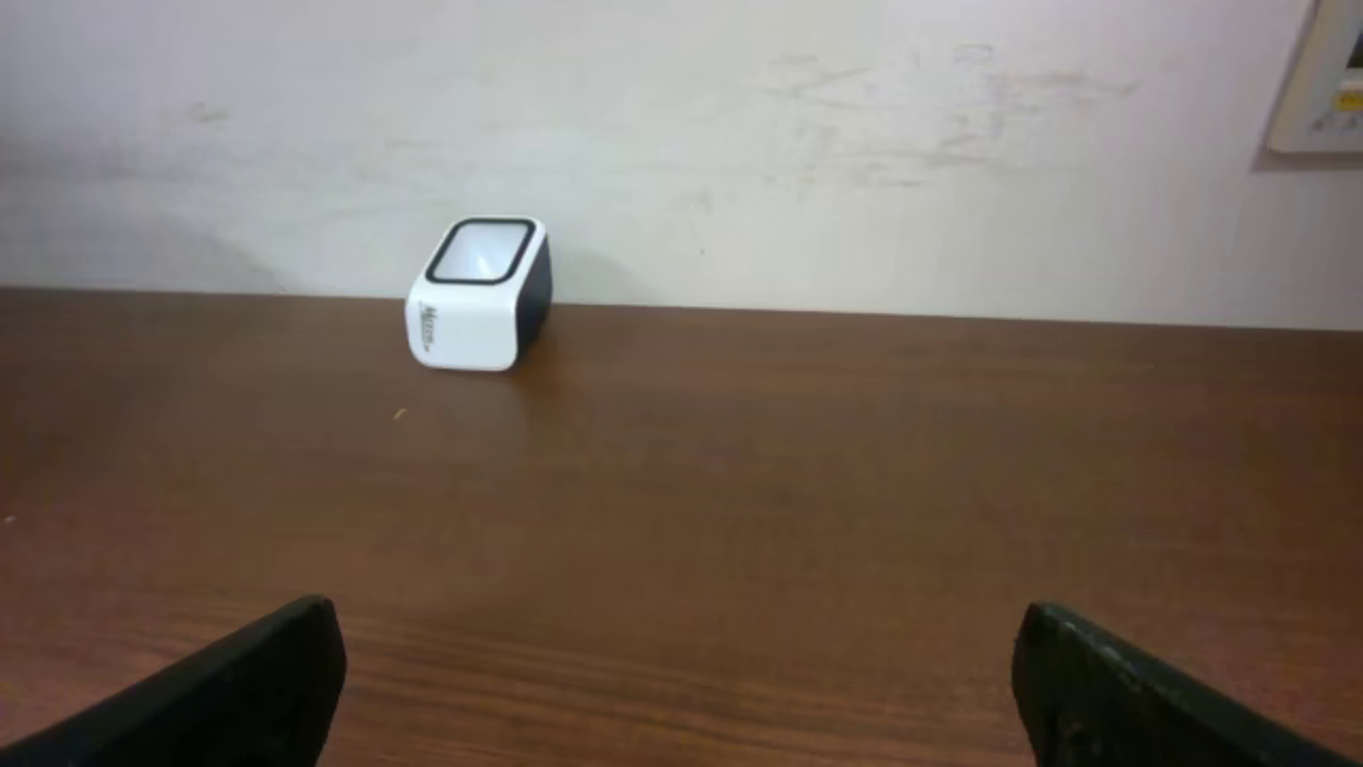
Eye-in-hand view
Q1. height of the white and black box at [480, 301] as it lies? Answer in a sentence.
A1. Its top is 0.086 meters up.

